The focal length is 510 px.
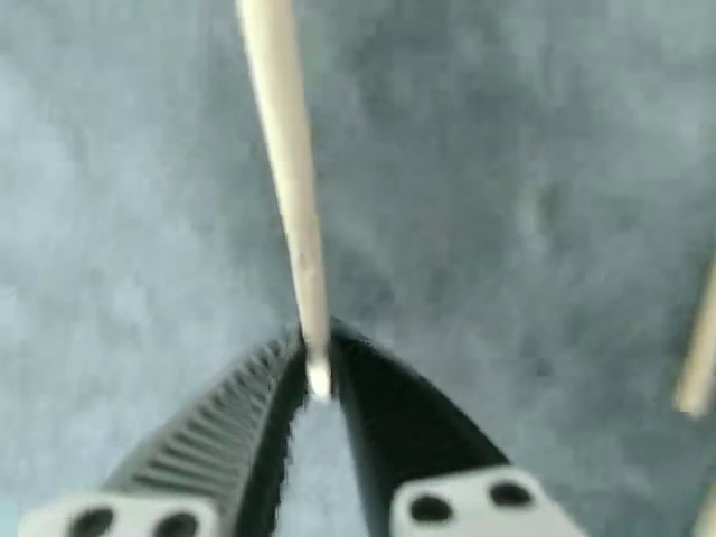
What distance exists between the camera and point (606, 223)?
0.365 ft

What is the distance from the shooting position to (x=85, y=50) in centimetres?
10.4

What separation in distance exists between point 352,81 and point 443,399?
0.07 m

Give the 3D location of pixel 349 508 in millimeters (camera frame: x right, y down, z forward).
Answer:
(1, 68, 142)

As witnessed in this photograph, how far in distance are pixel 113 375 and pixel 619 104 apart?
136 millimetres

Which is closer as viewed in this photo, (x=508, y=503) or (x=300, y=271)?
(x=508, y=503)

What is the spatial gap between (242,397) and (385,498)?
3.5 centimetres

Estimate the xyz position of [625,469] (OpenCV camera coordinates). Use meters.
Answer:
(0.075, 0.055, 0.136)

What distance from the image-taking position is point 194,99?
108 mm

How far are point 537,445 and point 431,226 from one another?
6.8cm

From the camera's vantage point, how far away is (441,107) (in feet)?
0.35

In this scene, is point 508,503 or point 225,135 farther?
point 225,135

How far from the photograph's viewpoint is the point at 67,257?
0.12 metres

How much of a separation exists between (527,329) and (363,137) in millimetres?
60

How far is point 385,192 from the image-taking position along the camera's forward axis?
0.368 ft

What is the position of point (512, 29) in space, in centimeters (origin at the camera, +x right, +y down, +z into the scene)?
(3.2, -4.5, 9.9)

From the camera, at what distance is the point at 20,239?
121mm

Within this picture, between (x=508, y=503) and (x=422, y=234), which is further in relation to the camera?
(x=422, y=234)

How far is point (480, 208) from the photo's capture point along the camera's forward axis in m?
0.11

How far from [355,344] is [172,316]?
0.05 m

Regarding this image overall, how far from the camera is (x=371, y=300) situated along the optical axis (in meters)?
0.12
